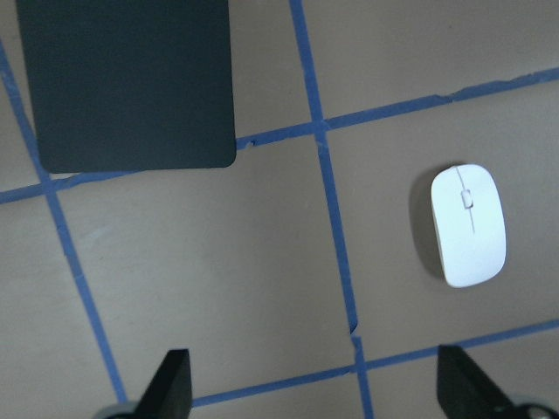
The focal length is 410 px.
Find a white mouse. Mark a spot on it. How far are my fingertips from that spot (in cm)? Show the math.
Where the fingertips would meet: pixel (311, 355), depth: about 16.0 cm
White mouse: pixel (465, 195), depth: about 34.5 cm
Ahead = object depth - fingertip depth = 34.5 - 16.0 = 18.5 cm
Right of the fingertips: about 14.4 cm
Down from the fingertips: about -6.9 cm
Distance = sqrt(ahead^2 + right^2 + down^2) = sqrt(18.5^2 + 14.4^2 + (-6.9)^2) = 24.4 cm
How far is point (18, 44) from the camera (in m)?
0.32
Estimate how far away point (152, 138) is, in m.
0.34
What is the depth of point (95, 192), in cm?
35.3
